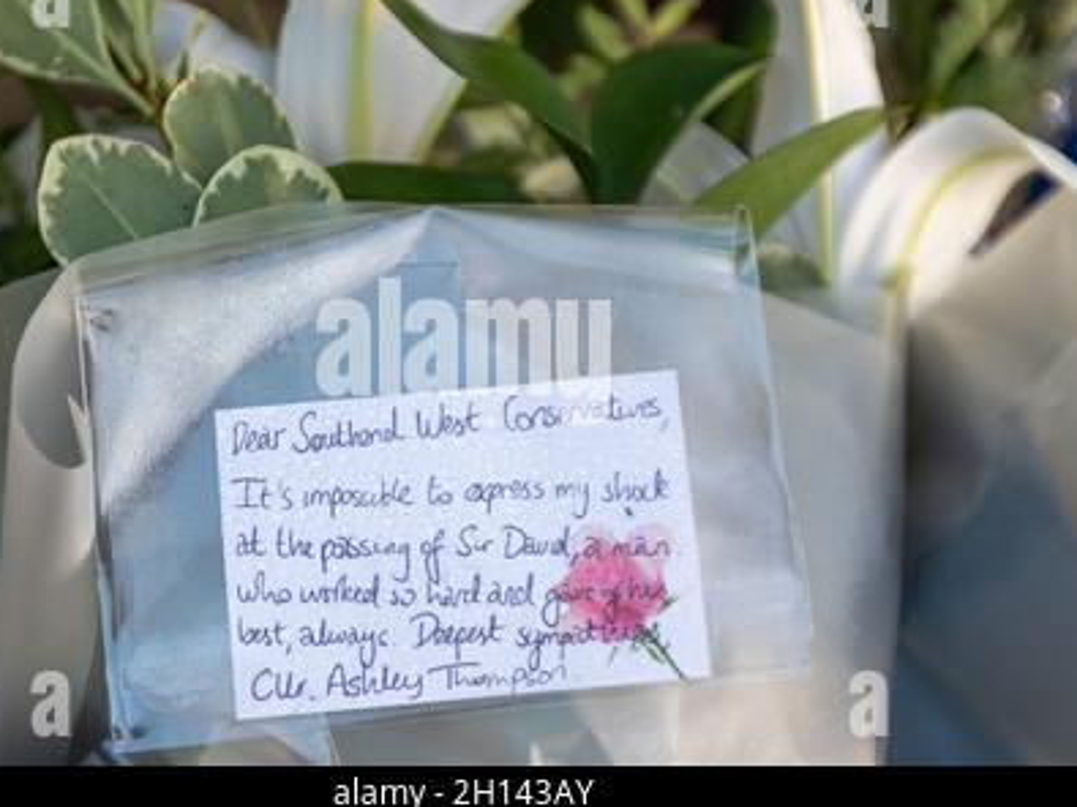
Looking at this photo, what's the depth of the plastic zip bag?
(A) 20.6 centimeters (B) 42.1 centimeters (C) 14.4 centimeters (D) 29.4 centimeters
(B) 42.1 centimeters
what depth is the handwritten note card at 462,546 at
(A) 92.3 centimeters (B) 19.2 centimeters (C) 42.1 centimeters (D) 8.8 centimeters
(C) 42.1 centimeters
What's the range from the camera to the green leaf at 494,69?
(A) 14.1 centimeters (B) 24.7 centimeters (C) 43.2 centimeters (D) 8.0 centimeters
(C) 43.2 centimeters
